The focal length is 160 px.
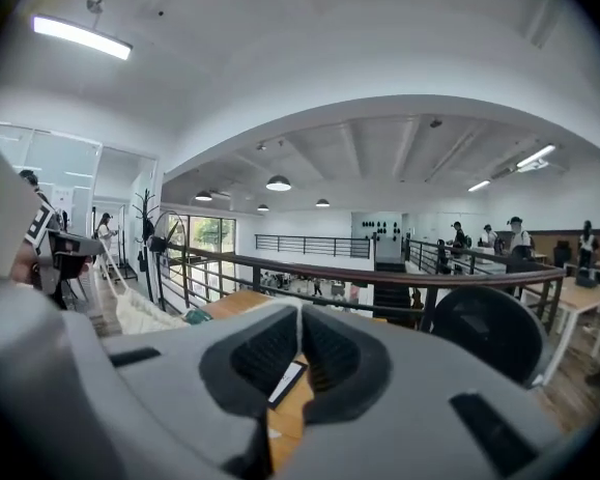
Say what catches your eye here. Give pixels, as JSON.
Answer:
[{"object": "bag", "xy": [140, 316]}]

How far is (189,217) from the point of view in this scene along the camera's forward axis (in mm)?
5723

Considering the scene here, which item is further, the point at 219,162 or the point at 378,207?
the point at 378,207

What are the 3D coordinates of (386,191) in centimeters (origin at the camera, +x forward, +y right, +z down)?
(580.8, 357.9, -199.6)

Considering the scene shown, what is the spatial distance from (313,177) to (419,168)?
409.0 cm

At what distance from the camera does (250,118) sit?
117.2 centimetres

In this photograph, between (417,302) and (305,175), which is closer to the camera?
(417,302)

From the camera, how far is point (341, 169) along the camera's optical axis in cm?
531.5

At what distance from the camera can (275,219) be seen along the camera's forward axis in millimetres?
7850

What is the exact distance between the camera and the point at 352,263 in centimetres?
629.7

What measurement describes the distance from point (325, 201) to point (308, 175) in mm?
1307

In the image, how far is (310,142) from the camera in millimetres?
3720

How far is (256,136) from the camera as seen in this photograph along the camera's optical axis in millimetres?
1272

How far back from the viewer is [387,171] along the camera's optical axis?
5.179 m

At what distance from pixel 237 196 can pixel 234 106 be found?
4.385 metres

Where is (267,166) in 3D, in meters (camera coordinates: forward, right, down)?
(5.073, -1.135, -2.566)

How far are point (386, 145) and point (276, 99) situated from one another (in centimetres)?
389.3
